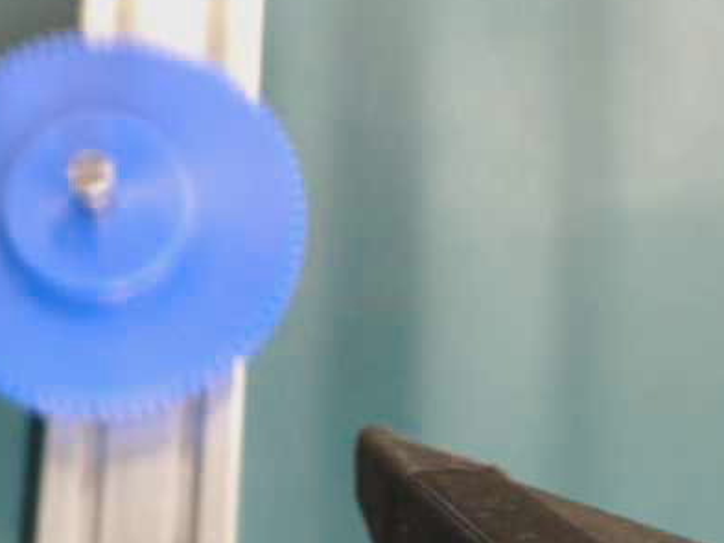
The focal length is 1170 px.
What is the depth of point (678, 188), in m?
0.404
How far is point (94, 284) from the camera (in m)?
0.339
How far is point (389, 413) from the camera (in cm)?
38.8
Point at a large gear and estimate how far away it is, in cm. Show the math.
Location: (102, 203)
Edge pixels: (40, 412), (160, 52)
Size in the image = √((160 - 40)² + (412 - 52)²) = 379 px
Actual size ≈ 11.7 cm
Distance from the camera = focal length · actual size / size in the image = 1170 · 11.7 / 379 = 36.1 cm
